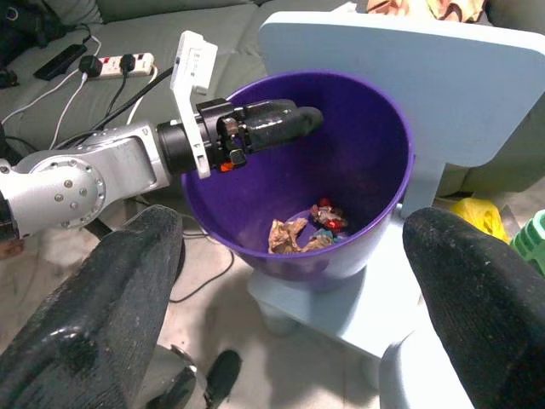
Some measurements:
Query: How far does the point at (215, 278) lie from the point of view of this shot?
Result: 96.1 cm
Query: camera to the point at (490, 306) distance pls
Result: 6.3 cm
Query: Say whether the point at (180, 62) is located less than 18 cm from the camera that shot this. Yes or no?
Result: no
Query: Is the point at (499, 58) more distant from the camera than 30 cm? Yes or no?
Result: yes
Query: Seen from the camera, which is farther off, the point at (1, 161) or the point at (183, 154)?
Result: the point at (183, 154)
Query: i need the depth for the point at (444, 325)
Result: 8.1 cm
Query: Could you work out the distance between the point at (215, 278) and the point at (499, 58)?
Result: 80.5 cm
